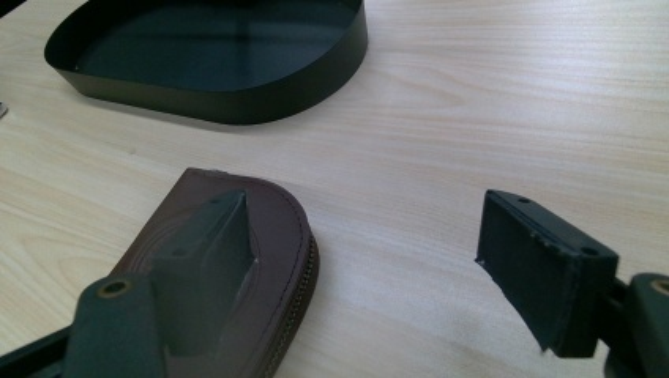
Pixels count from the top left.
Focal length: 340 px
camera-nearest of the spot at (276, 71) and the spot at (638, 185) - the spot at (638, 185)
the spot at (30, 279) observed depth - 193 millimeters
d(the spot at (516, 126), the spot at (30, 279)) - 284 millimeters
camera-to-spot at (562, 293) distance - 69 millimeters
